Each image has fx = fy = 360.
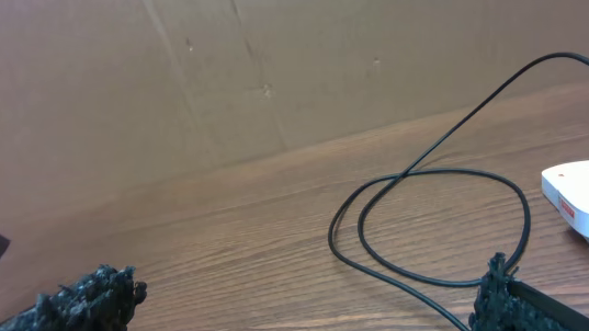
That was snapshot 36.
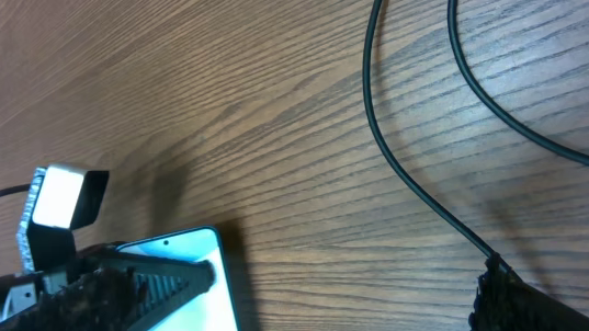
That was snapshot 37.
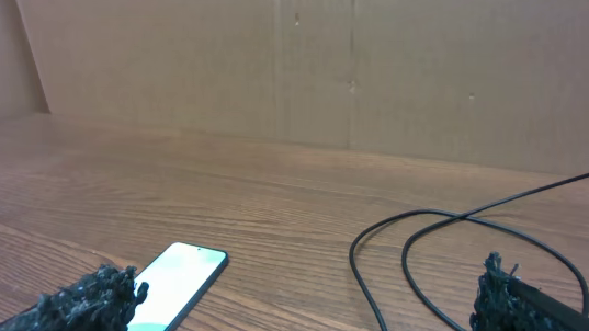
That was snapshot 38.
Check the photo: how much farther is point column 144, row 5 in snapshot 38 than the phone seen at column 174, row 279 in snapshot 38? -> Just about 0.349 metres.
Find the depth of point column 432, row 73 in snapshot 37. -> 0.206 metres from the camera.
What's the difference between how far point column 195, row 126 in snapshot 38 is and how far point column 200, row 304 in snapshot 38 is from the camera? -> 0.440 metres farther.
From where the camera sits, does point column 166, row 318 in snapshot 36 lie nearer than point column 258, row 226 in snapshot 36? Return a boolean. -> true
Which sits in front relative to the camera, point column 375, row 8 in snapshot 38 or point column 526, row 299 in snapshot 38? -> That's point column 526, row 299 in snapshot 38.
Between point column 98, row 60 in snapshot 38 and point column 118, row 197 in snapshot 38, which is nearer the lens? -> Point column 118, row 197 in snapshot 38, by the look of it.
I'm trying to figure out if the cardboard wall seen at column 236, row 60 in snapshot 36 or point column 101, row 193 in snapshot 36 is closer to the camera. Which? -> It's the cardboard wall seen at column 236, row 60 in snapshot 36.
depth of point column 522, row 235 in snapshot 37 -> Around 0.191 metres.
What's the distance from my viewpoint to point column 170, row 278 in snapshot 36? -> I'd estimate 0.438 metres.
